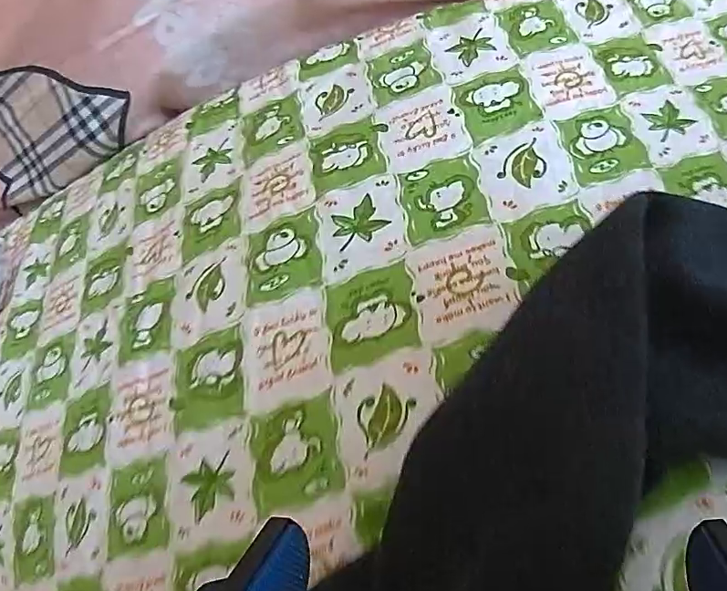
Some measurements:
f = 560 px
(1) What depth would a depth sensor at the camera report for the point at [598, 201]? Answer in meters. Use a full sentence.
Solution: The point at [598, 201] lies at roughly 0.239 meters from the camera.
(2) Give me the depth of the point at [116, 471]. Answer in meters. Use a full sentence.
Solution: From the lens, the point at [116, 471] is about 0.242 meters away.
(3) Determine whether the point at [163, 421] is positioned at a distance of less than 0.1 meters from the camera. Answer yes or no.
Solution: No.
(4) the point at [229, 430] or the point at [370, 223] nearer to camera
Use a full sentence.
Solution: Of the point at [370, 223] and the point at [229, 430], the one nearer the lens is the point at [229, 430].
(5) I want to know how far the point at [72, 584] is from the camera. Answer in meters. Use a full sentence.
Solution: From the lens, the point at [72, 584] is about 0.216 meters away.
(6) What's the depth to the point at [542, 434]? Answer in meters. Use a full sentence.
Solution: The camera is separated from the point at [542, 434] by 0.133 meters.
(7) How far do you reckon the point at [542, 434] is from the point at [163, 421]? Answer in meters. Use a full sentence.
Solution: The segment joining the point at [542, 434] and the point at [163, 421] has a length of 0.181 meters.
(8) how far between the point at [370, 223] and the point at [598, 201]
Answer in meters. Use a full sentence.
Solution: The straight-line distance between the point at [370, 223] and the point at [598, 201] is 0.106 meters.
